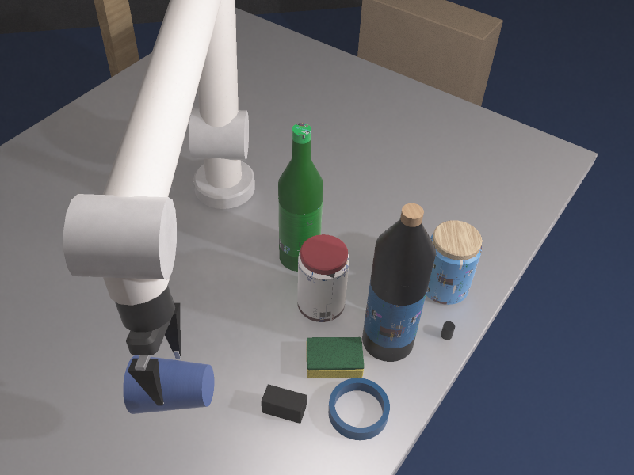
[request] I'm curious how wide the box near <284, 404> is.
[reply] Maybe 45 millimeters.
[request] I'm curious how wide the bottle near <398, 286> is.
[reply] Maybe 83 millimeters.
[request] Sanity check: how long is the box near <284, 404> really?
[reply] Roughly 68 millimeters.
